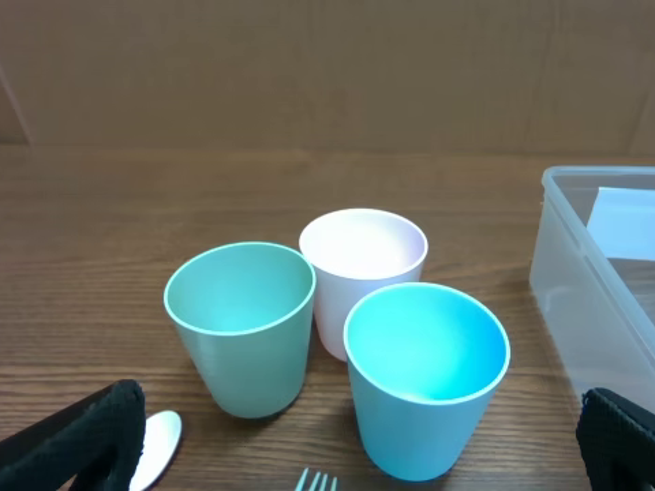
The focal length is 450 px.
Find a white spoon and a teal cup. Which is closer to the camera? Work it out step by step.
White spoon: pixel (165, 422), depth ≈ 25.2 cm
Teal cup: pixel (238, 292), depth ≈ 27.7 cm
Comparison: 25.2 < 27.7
Closer: white spoon
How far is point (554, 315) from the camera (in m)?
0.320
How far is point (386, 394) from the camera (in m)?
0.183
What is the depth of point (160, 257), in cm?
39.1
